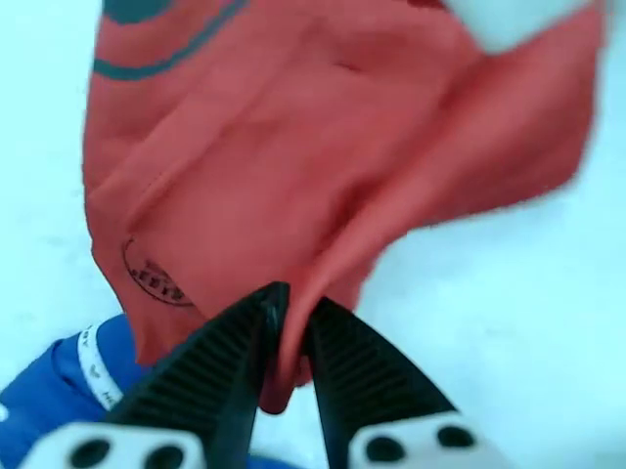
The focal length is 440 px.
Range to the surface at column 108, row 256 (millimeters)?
About 160 millimeters.

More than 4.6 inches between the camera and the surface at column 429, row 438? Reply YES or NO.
NO.

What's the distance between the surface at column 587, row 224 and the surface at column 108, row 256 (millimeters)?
About 170 millimeters apart.

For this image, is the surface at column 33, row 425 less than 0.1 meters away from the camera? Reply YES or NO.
NO.

